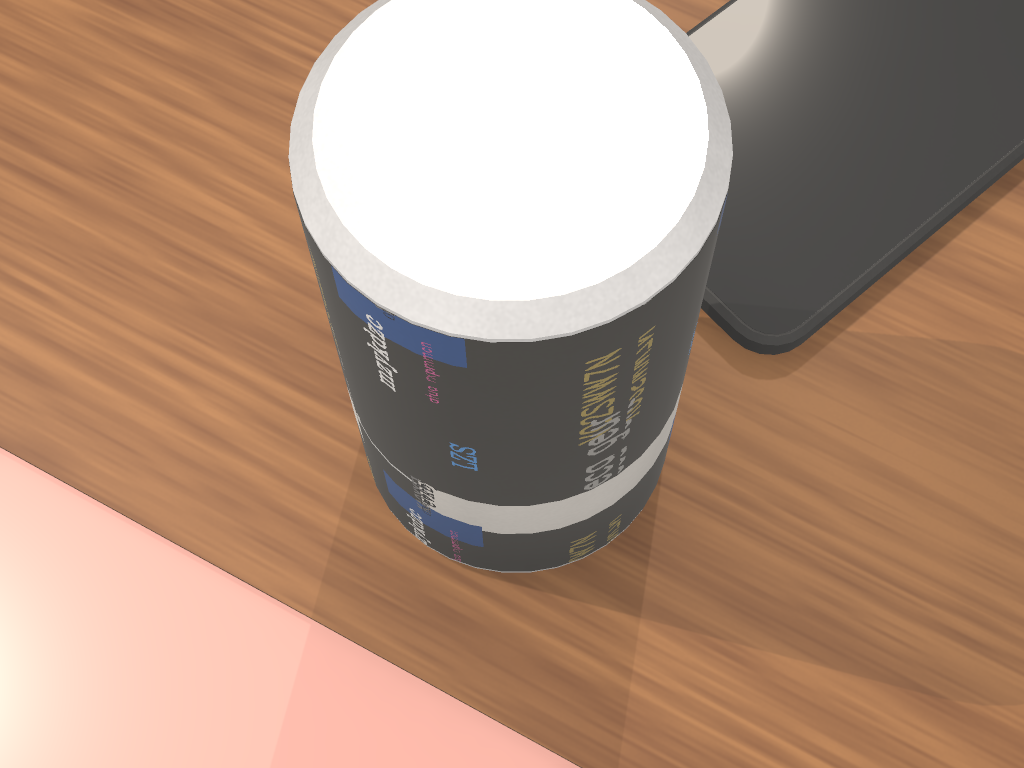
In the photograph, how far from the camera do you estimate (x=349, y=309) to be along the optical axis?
0.223 metres

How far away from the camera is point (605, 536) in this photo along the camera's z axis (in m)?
0.308

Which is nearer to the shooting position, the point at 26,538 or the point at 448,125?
the point at 448,125

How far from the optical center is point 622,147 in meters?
0.216

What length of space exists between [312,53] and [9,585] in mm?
148

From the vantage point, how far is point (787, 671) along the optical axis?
1.011ft

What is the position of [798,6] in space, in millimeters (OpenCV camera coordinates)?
(70, -93, 366)

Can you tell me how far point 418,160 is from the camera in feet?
0.708

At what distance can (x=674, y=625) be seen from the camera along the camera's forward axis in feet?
1.024

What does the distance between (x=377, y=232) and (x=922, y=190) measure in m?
0.177

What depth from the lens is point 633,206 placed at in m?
0.212

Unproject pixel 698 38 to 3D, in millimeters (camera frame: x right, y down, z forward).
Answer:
(45, -84, 362)

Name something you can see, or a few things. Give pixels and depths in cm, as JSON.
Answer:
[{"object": "can", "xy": [512, 258], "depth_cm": 20.9}]

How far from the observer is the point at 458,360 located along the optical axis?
217mm

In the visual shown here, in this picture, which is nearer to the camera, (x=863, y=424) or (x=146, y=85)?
(x=863, y=424)

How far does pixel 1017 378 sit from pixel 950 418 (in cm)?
1.9

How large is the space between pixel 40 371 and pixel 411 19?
0.153 meters

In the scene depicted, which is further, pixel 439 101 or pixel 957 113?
pixel 957 113
